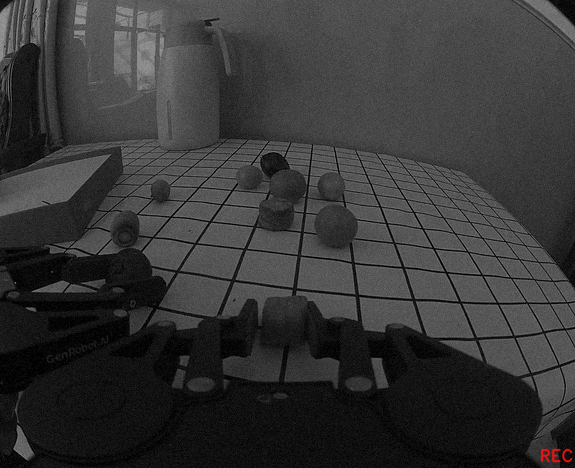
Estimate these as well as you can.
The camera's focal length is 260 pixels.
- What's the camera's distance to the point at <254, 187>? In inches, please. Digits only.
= 13.3
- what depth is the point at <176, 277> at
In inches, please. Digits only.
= 7.9
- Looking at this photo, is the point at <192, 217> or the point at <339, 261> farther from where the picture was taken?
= point at <192, 217>
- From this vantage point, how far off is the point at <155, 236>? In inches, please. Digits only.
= 9.6
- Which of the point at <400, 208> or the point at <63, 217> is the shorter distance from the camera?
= point at <63, 217>
